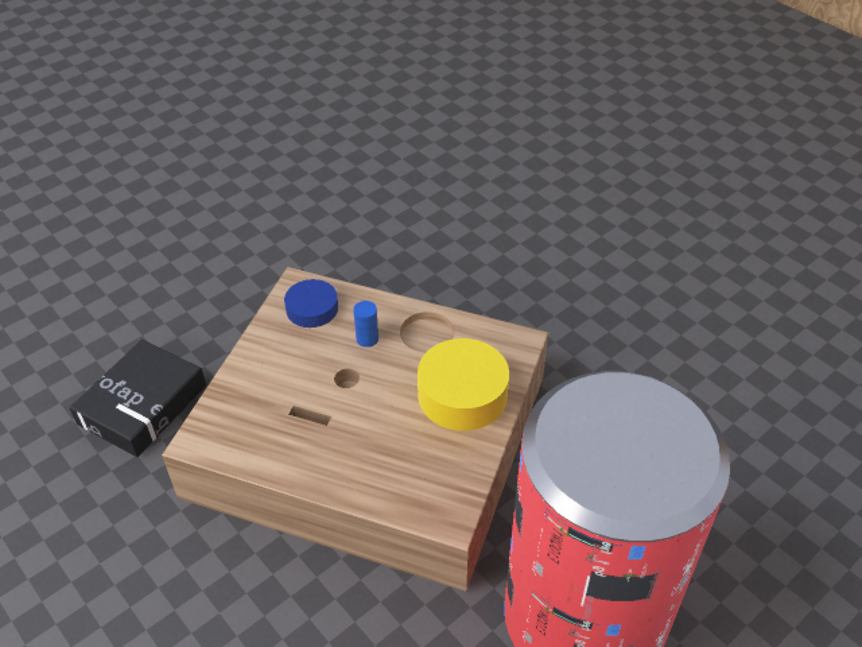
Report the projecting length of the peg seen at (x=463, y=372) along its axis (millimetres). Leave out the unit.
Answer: 16
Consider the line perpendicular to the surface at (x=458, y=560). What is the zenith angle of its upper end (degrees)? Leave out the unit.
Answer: 90
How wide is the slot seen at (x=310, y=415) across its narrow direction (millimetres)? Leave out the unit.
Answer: 5
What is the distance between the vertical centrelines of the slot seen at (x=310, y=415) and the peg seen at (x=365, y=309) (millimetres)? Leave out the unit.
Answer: 51
